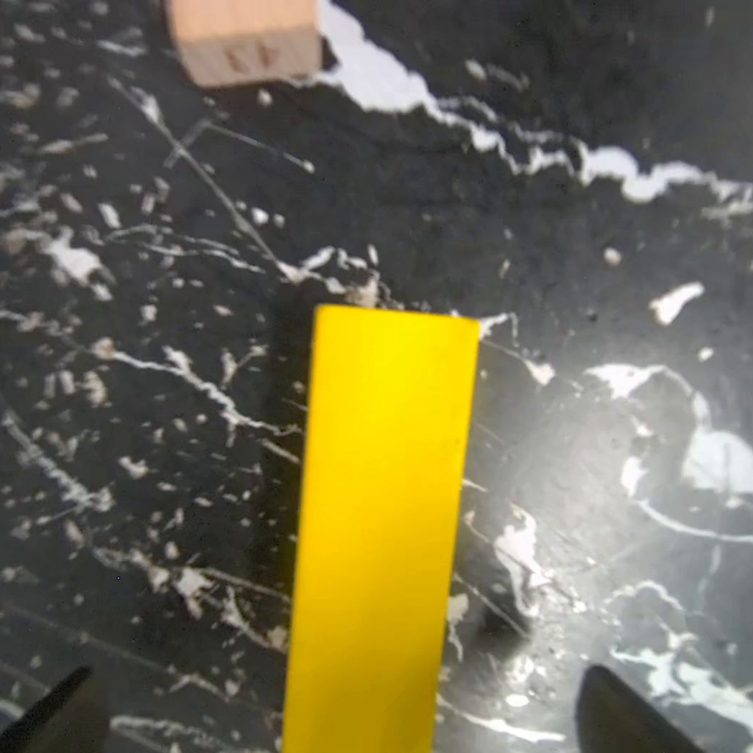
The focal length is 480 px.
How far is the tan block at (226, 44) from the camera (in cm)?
8.3
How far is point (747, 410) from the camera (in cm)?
10.6
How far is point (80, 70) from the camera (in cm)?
9.4
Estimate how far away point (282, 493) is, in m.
0.104
